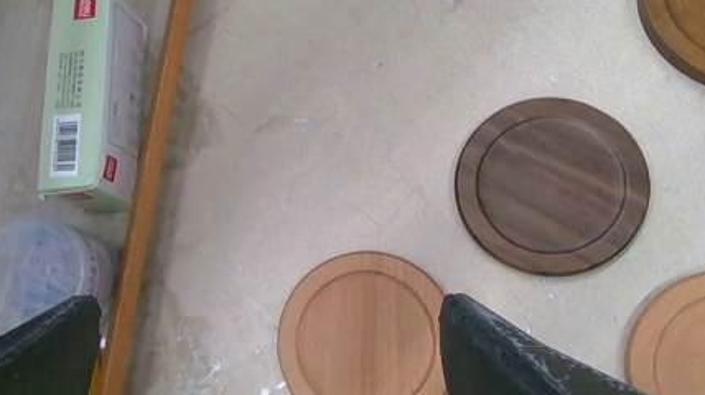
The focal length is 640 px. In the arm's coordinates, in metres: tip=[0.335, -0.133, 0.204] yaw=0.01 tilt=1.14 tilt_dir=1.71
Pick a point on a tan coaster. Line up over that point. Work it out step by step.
Tan coaster: pixel (364, 343)
Going straight down, the gripper lands at: (381, 353)
Error right in the picture ≈ -0.008 m
Error up in the picture ≈ 0.004 m
Picture right, in the arm's axes = (cos(yaw), sin(yaw)) = (cos(0.01), sin(0.01)) = (1.000, 0.010)
Picture up, in the arm's axes = (-sin(yaw), cos(yaw)) = (-0.010, 1.000)
Move = error right · picture right + error up · picture up = -0.008 · (1.000, 0.010) + 0.004 · (-0.010, 1.000) = (-0.008, 0.004) m
Target = tip + move = (0.335, -0.133) + (-0.008, 0.004) = (0.327, -0.129) m
Distance to move = √((-0.008)² + 0.004²) = 0.009 m
Lined up already (within 0.02 m)? 0.009 < 0.02, so yes
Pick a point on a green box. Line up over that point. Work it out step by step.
Green box: pixel (93, 96)
Going straight down, the gripper lands at: (381, 353)
Error right in the picture ≈ -0.134 m
Error up in the picture ≈ 0.125 m
Picture right, in the arm's axes = (cos(yaw), sin(yaw)) = (cos(0.01), sin(0.01)) = (1.000, 0.010)
Picture up, in the arm's axes = (-sin(yaw), cos(yaw)) = (-0.010, 1.000)
Move = error right · picture right + error up · picture up = -0.134 · (1.000, 0.010) + 0.125 · (-0.010, 1.000) = (-0.135, 0.124) m
Target = tip + move = (0.335, -0.133) + (-0.135, 0.124) = (0.200, -0.009) m
Distance to move = √((-0.135)² + 0.124²) = 0.183 m
Lined up already (within 0.02 m)? 0.183 ≥ 0.02, so no
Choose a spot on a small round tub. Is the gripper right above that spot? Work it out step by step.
Small round tub: pixel (40, 272)
Going straight down, the gripper lands at: (381, 353)
Error right in the picture ≈ -0.167 m
Error up in the picture ≈ 0.040 m
Picture right, in the arm's axes = (cos(yaw), sin(yaw)) = (cos(0.01), sin(0.01)) = (1.000, 0.010)
Picture up, in the arm's axes = (-sin(yaw), cos(yaw)) = (-0.010, 1.000)
Move = error right · picture right + error up · picture up = -0.167 · (1.000, 0.010) + 0.040 · (-0.010, 1.000) = (-0.167, 0.038) m
Target = tip + move = (0.335, -0.133) + (-0.167, 0.038) = (0.168, -0.095) m
Distance to move = √((-0.167)² + 0.038²) = 0.171 m
Lined up (within 0.02 m)? 0.171 ≥ 0.02, so no
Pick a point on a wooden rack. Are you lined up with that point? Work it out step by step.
Wooden rack: pixel (163, 132)
Going straight down, the gripper lands at: (381, 353)
Error right in the picture ≈ -0.111 m
Error up in the picture ≈ 0.117 m
Picture right, in the arm's axes = (cos(yaw), sin(yaw)) = (cos(0.01), sin(0.01)) = (1.000, 0.010)
Picture up, in the arm's axes = (-sin(yaw), cos(yaw)) = (-0.010, 1.000)
Move = error right · picture right + error up · picture up = -0.111 · (1.000, 0.010) + 0.117 · (-0.010, 1.000) = (-0.112, 0.116) m
Target = tip + move = (0.335, -0.133) + (-0.112, 0.116) = (0.223, -0.017) m
Distance to move = √((-0.112)² + 0.116²) = 0.161 m
Lined up (within 0.02 m)? 0.161 ≥ 0.02, so no
